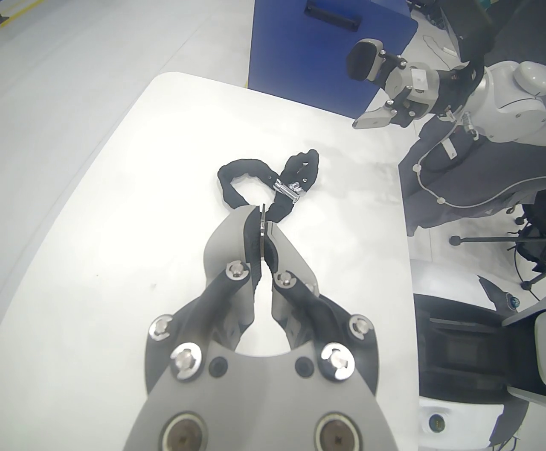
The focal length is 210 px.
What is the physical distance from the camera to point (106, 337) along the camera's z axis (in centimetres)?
25.0

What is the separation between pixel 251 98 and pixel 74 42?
2079mm

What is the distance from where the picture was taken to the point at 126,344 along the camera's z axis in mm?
251

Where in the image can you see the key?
(260, 220)

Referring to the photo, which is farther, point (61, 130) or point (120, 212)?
point (61, 130)

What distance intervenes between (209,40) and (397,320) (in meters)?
2.193

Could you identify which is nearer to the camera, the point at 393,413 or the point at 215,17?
the point at 393,413

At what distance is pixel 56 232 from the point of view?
287 millimetres

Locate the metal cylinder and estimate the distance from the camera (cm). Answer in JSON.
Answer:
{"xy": [288, 189], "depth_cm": 35.6}

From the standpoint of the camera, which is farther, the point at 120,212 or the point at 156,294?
the point at 120,212

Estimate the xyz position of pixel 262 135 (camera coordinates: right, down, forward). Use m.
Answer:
(-0.006, -0.194, 0.436)

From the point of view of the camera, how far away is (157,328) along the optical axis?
74 millimetres

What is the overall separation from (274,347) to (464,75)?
432 millimetres

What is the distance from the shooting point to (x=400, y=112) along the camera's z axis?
10.30 inches

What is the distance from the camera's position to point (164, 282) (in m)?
0.289

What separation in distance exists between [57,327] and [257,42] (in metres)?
0.773

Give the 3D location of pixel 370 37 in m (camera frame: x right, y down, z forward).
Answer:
(0.266, -0.473, 0.479)

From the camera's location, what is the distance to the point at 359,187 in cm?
42.0

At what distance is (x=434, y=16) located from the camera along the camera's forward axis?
2612mm
